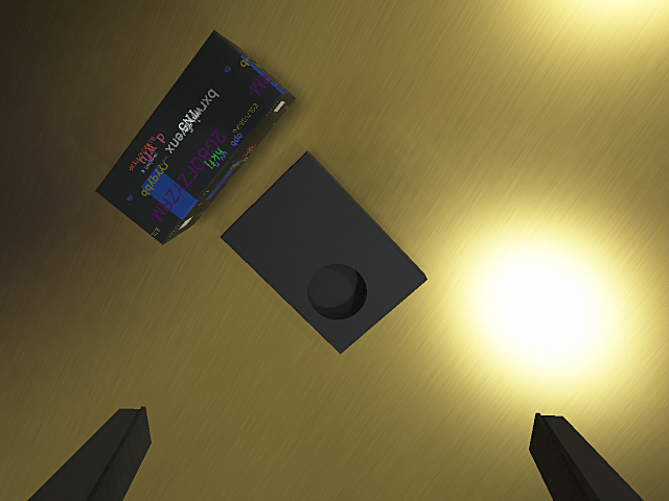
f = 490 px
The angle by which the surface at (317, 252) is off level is 0 deg.
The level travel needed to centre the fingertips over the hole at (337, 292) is 16 mm.
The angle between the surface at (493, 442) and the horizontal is 0 deg.
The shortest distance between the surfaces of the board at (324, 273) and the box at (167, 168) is 13 mm.
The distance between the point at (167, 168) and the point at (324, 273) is 86 mm.
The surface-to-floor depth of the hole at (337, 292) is 8 mm.
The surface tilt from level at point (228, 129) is 0 deg.
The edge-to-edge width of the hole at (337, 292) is 27 mm.
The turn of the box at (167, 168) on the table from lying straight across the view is 49 deg.
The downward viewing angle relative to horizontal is 75 deg.
